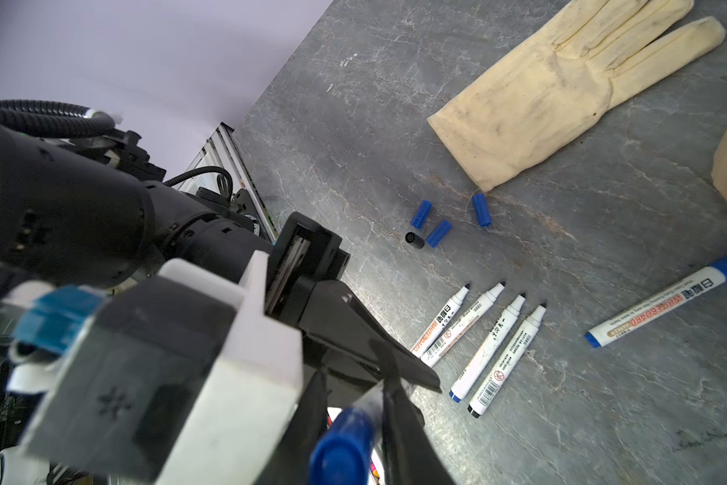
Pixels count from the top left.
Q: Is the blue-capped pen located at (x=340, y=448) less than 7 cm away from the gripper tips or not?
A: Yes
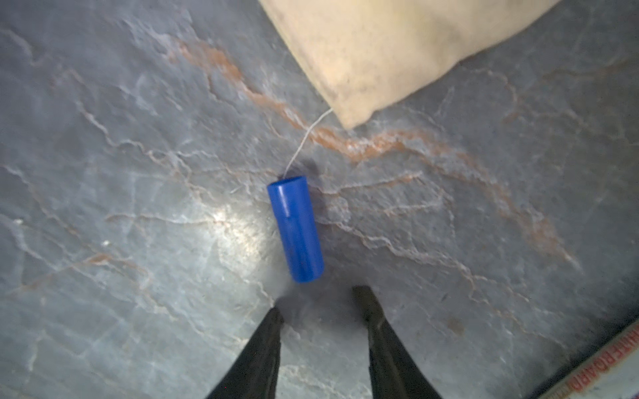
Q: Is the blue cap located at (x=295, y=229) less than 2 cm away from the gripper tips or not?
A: No
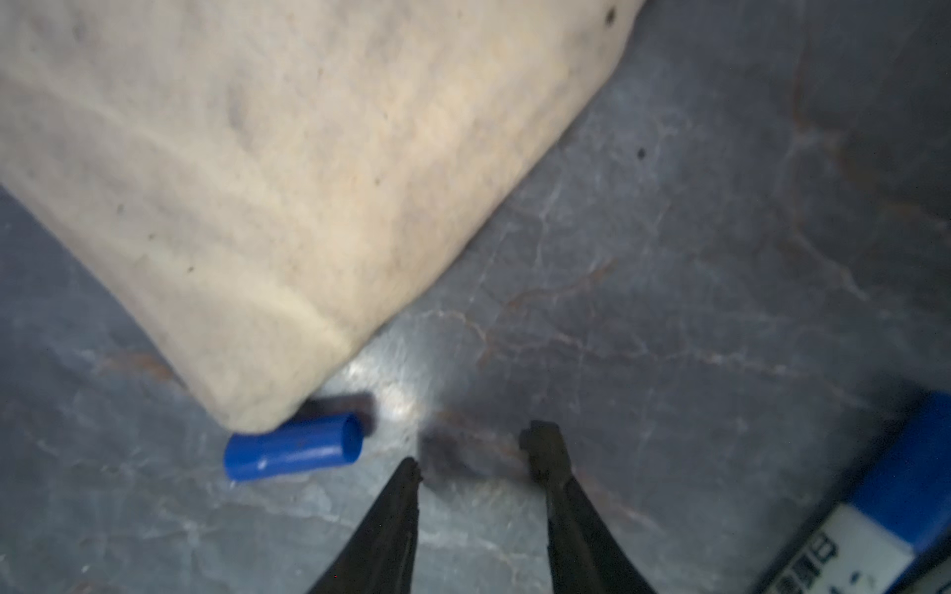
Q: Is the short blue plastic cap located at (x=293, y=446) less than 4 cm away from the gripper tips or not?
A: No
